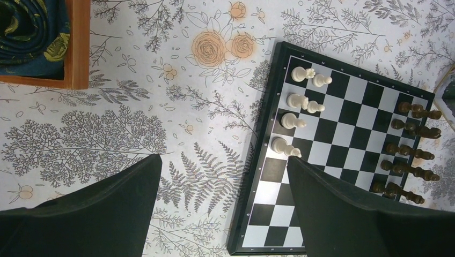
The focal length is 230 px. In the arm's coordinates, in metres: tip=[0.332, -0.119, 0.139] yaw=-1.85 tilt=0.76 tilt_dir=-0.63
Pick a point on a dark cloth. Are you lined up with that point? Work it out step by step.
Dark cloth: pixel (34, 20)
Spot straight below the gripper: (191, 128)
Error right in the picture ≈ -0.129 m
Error up in the picture ≈ 0.099 m
Picture right, in the arm's axes = (cos(yaw), sin(yaw)) = (cos(-1.85), sin(-1.85)) = (-0.276, -0.961)
Picture up, in the arm's axes = (-sin(yaw), cos(yaw)) = (0.961, -0.276)
Move = error right · picture right + error up · picture up = -0.129 · (-0.276, -0.961) + 0.099 · (0.961, -0.276) = (0.131, 0.097) m
New position = tip + move = (0.332, -0.119) + (0.131, 0.097) = (0.463, -0.022) m
Distance to move = √(0.131² + 0.097²) = 0.163 m
Lined up (within 0.02 m)? 0.163 ≥ 0.02, so no
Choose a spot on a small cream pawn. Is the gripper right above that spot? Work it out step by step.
Small cream pawn: pixel (291, 122)
Spot straight below the gripper: (191, 128)
Error right in the picture ≈ 0.116 m
Error up in the picture ≈ 0.006 m
Picture right, in the arm's axes = (cos(yaw), sin(yaw)) = (cos(-1.85), sin(-1.85)) = (-0.276, -0.961)
Picture up, in the arm's axes = (-sin(yaw), cos(yaw)) = (0.961, -0.276)
Move = error right · picture right + error up · picture up = 0.116 · (-0.276, -0.961) + 0.006 · (0.961, -0.276) = (-0.026, -0.113) m
New position = tip + move = (0.332, -0.119) + (-0.026, -0.113) = (0.306, -0.232) m
Distance to move = √((-0.026)² + (-0.113)²) = 0.116 m
Lined up (within 0.02 m)? 0.116 ≥ 0.02, so no
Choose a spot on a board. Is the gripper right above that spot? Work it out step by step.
Board: pixel (346, 135)
Spot straight below the gripper: (191, 128)
Error right in the picture ≈ 0.213 m
Error up in the picture ≈ -0.017 m
Picture right, in the arm's axes = (cos(yaw), sin(yaw)) = (cos(-1.85), sin(-1.85)) = (-0.276, -0.961)
Picture up, in the arm's axes = (-sin(yaw), cos(yaw)) = (0.961, -0.276)
Move = error right · picture right + error up · picture up = 0.213 · (-0.276, -0.961) + (-0.017) · (0.961, -0.276) = (-0.075, -0.200) m
New position = tip + move = (0.332, -0.119) + (-0.075, -0.200) = (0.257, -0.319) m
Distance to move = √((-0.075)² + (-0.200)²) = 0.214 m
Lined up (within 0.02 m)? 0.214 ≥ 0.02, so no
